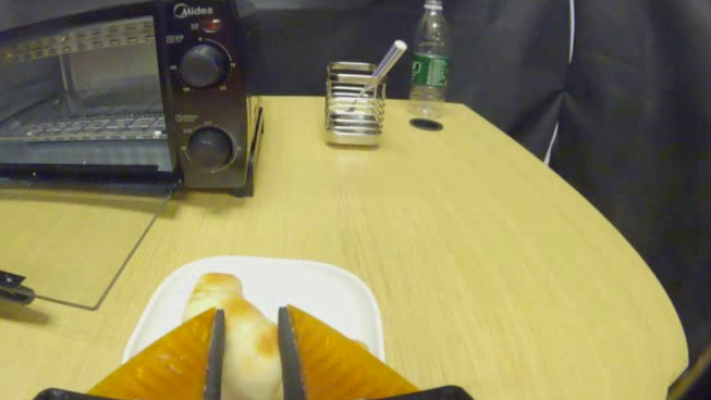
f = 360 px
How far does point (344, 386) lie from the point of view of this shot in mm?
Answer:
93 mm
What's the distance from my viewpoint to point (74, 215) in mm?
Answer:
241 mm
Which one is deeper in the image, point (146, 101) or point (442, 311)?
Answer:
Point (146, 101)
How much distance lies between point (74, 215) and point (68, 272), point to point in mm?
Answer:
86 mm
